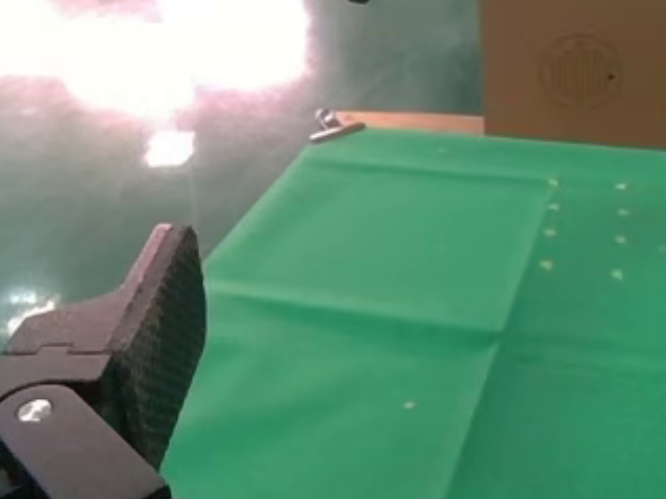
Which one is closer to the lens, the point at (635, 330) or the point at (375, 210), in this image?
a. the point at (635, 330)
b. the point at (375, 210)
a. the point at (635, 330)
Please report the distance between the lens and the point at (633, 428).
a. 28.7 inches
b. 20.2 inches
a. 28.7 inches
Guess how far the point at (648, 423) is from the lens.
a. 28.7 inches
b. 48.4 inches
a. 28.7 inches
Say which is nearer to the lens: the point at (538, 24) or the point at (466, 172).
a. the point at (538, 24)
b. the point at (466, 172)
b. the point at (466, 172)
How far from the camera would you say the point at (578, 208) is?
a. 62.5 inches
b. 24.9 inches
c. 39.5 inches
c. 39.5 inches
